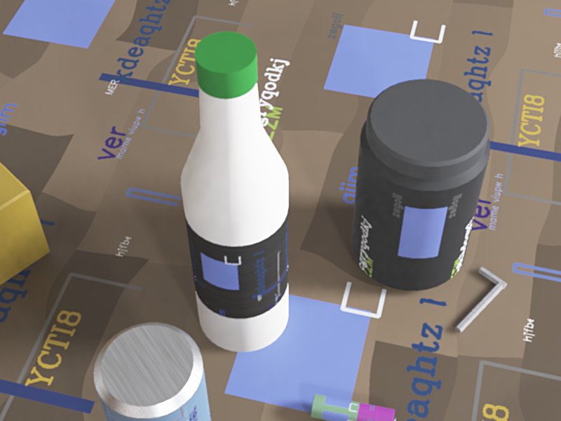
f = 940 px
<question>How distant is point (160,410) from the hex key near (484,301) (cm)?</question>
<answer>Around 27.2 centimetres</answer>
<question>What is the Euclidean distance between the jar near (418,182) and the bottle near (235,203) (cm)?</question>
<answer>Around 11.9 centimetres</answer>
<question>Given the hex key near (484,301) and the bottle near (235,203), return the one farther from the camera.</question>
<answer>The hex key</answer>
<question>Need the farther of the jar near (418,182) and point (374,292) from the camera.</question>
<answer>Point (374,292)</answer>
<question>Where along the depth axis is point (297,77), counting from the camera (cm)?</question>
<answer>Around 77.7 centimetres</answer>
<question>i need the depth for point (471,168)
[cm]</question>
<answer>Around 56.0 centimetres</answer>
